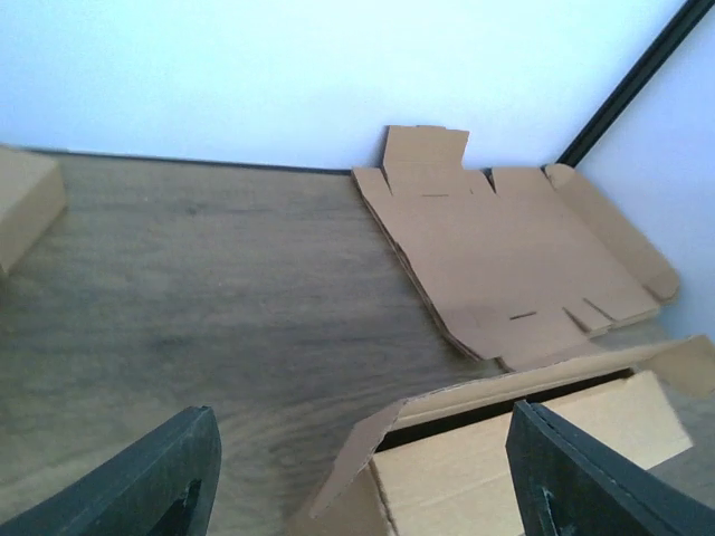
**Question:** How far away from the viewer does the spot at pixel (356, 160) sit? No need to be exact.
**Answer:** 74cm

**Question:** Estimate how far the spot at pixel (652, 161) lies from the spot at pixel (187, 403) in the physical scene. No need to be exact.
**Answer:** 88cm

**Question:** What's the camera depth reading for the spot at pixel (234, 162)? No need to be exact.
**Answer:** 66cm

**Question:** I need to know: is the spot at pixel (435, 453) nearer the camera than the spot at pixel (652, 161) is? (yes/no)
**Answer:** yes

